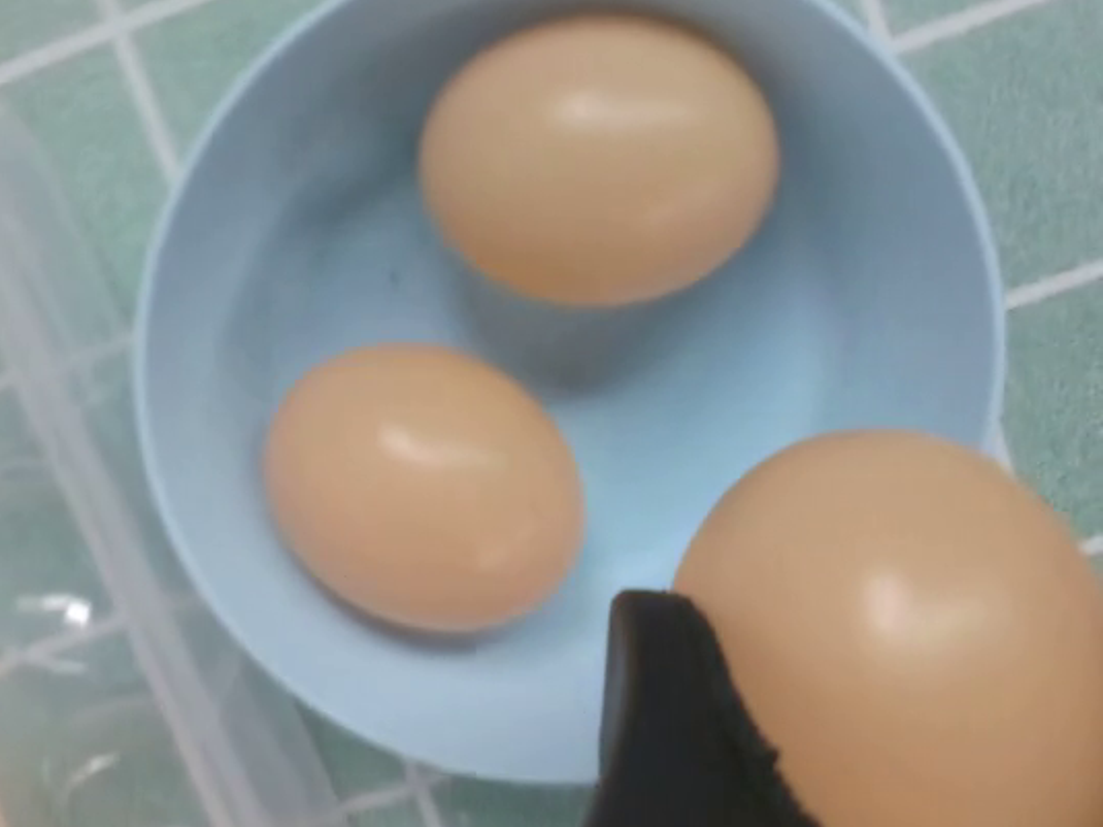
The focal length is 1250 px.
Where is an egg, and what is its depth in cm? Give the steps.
Position in the image: (423, 483)
Opposite edges: (266, 487), (580, 487)
Size in the image = 580 - 266 = 314 px
True size ~ 4.8 cm
Depth = focal length * true size / size in the image = 1250 * 4.8 / 314 = 19.1 cm
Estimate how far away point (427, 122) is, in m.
0.19
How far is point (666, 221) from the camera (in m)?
0.17
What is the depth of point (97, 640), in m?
0.23
